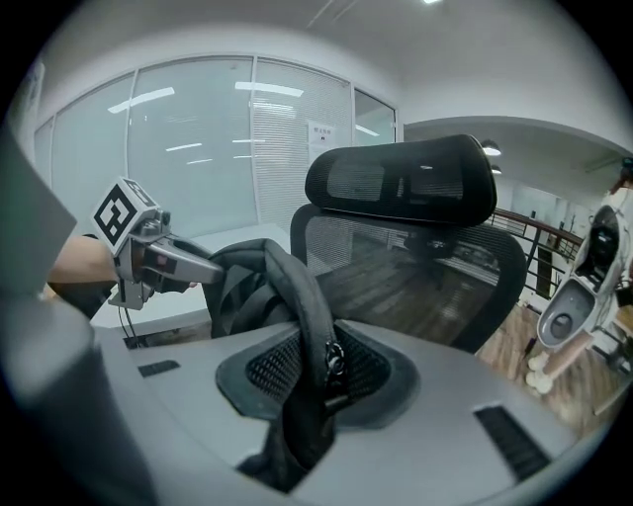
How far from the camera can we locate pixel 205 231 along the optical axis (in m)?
1.089

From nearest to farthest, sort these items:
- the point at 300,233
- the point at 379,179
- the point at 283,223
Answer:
the point at 379,179, the point at 300,233, the point at 283,223

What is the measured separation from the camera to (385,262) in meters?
0.279

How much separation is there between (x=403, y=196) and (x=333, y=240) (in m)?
0.184

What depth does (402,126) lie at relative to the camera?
173.5 cm

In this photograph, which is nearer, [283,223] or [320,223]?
[320,223]

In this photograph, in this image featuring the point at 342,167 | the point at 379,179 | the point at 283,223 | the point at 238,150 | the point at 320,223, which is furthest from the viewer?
the point at 283,223

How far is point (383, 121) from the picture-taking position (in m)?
1.621

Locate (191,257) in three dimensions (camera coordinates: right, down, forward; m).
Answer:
(-0.155, 0.009, 0.148)

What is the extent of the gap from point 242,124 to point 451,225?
59.27 inches

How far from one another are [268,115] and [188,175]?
83.8 cm

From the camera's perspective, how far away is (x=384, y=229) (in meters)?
0.277

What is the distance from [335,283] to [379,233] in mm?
162

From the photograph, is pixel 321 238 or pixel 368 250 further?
pixel 321 238

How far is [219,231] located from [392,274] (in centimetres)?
135.9

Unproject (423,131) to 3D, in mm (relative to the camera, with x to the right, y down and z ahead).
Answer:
(1809, -2060, 1870)

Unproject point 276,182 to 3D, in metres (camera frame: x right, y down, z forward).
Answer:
(-0.391, -0.613, 1.253)

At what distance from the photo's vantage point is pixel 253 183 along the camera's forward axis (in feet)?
3.812

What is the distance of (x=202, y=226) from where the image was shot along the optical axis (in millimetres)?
1063

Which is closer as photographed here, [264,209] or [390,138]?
[264,209]

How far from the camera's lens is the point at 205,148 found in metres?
0.866

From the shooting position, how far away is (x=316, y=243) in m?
0.405

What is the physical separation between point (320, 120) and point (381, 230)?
5.224 feet
